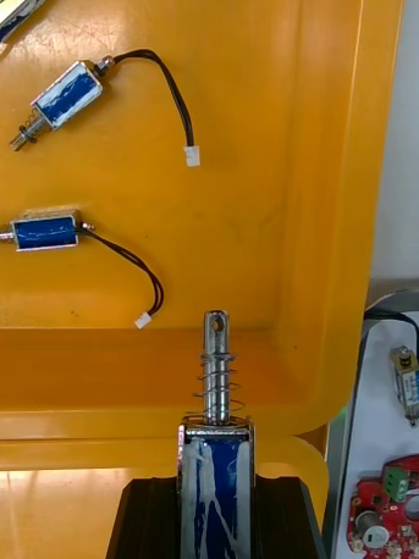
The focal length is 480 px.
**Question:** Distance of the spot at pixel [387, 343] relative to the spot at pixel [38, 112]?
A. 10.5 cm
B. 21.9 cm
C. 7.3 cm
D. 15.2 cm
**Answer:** B

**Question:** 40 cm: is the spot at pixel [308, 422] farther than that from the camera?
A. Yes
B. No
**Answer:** B

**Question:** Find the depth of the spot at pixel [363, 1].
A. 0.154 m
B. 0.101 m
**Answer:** A

